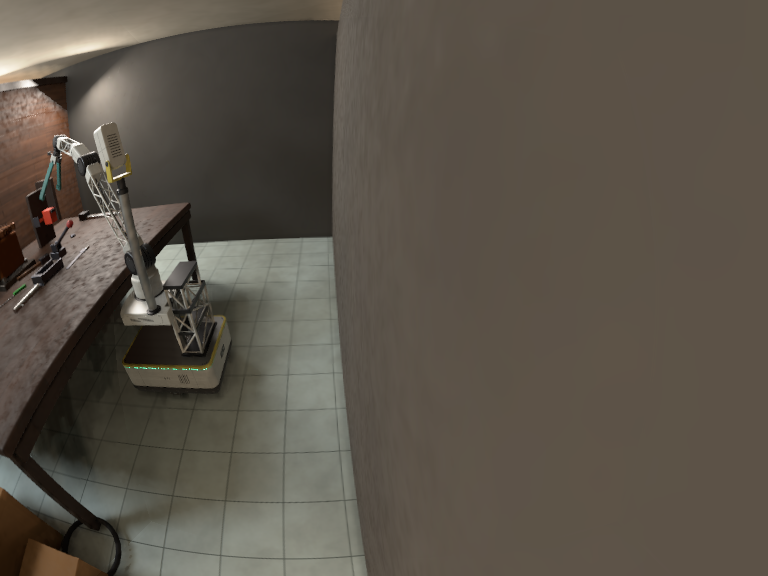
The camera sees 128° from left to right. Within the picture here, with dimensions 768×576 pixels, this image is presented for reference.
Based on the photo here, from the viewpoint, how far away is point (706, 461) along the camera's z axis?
0.04 m

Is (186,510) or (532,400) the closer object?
(532,400)

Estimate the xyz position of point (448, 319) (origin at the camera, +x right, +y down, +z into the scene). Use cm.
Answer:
(4.0, 1.9, 20.8)

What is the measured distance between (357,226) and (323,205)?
3.23 metres

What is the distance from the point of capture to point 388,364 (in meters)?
0.43

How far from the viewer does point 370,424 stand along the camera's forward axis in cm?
66.9

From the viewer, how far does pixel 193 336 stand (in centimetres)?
176.4

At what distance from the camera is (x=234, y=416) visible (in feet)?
5.97

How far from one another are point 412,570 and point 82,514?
1750 mm

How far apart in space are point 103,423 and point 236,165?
113.94 inches

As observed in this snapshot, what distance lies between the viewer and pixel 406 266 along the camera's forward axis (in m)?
0.32

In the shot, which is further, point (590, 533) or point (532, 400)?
point (532, 400)

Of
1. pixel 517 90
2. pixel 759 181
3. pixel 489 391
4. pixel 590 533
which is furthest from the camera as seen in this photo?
pixel 489 391

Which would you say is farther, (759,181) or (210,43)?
(210,43)

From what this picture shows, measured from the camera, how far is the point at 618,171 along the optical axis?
0.234 feet

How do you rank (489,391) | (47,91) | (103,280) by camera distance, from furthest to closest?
(47,91) → (103,280) → (489,391)

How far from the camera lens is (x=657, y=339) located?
62mm

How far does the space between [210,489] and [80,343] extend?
3.210ft

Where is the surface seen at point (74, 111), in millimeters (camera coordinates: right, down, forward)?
(-3713, -2117, 2551)

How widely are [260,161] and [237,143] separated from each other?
13.23 inches

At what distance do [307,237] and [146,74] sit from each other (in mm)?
2786

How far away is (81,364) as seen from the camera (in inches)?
75.63

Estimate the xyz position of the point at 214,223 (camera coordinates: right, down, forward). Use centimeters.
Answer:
(-201.4, -76.7, 371.6)
